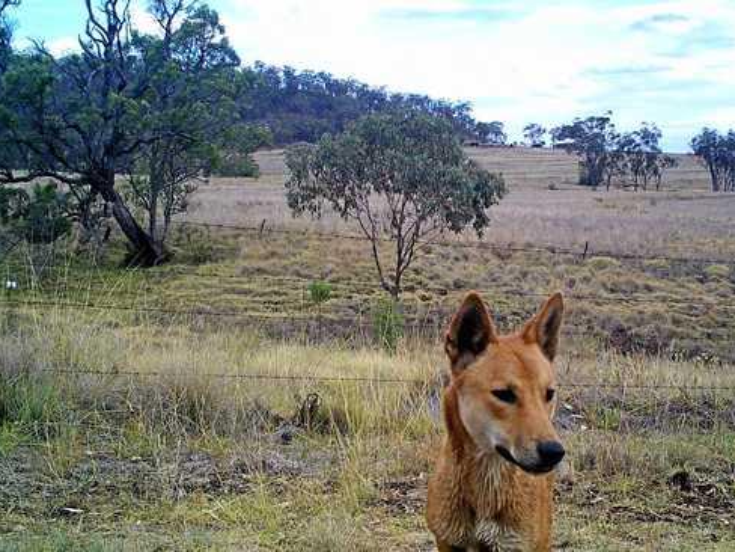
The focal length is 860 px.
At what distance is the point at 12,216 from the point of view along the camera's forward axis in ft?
75.5

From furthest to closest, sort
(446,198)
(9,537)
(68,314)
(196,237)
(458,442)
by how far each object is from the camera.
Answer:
(196,237) > (446,198) > (68,314) > (9,537) > (458,442)

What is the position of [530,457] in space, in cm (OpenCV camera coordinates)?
(70, 78, 364)

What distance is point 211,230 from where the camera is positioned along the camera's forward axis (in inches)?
1140

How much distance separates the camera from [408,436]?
7062 millimetres

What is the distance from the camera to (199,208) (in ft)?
118

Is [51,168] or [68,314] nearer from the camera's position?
[68,314]

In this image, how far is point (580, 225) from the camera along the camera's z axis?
1374 inches

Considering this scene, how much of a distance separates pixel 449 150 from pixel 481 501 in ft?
51.7

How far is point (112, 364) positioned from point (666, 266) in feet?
68.6

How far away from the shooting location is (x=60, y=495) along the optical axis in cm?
583

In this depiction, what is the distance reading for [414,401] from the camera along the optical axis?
759 centimetres

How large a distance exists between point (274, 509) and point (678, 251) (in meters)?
25.2

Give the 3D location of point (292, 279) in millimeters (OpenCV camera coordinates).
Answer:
(-1854, 94, 21513)

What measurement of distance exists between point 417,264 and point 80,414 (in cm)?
1744

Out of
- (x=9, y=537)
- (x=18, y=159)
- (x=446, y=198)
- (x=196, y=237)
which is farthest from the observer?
(x=196, y=237)

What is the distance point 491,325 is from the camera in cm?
412

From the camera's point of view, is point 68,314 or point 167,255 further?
point 167,255

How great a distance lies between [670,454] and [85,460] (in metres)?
4.45

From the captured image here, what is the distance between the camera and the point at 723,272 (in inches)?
949

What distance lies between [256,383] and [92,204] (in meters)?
18.2

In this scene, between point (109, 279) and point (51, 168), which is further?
point (51, 168)

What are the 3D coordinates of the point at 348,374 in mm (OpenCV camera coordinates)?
(-175, 929, 8090)
